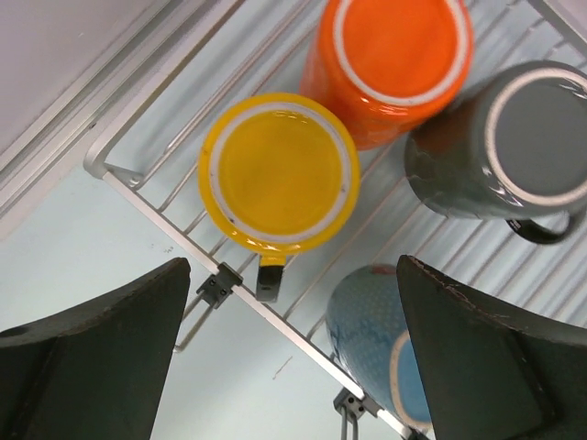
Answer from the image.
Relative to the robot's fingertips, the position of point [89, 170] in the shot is higher.
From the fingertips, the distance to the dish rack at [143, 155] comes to 204mm.
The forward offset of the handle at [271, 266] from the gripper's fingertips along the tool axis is 22mm.
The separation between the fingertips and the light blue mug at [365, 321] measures 70mm.
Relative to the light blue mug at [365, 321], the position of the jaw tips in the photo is higher.
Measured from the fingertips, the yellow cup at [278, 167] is 51mm away.
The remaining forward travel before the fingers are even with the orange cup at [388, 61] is 94mm.
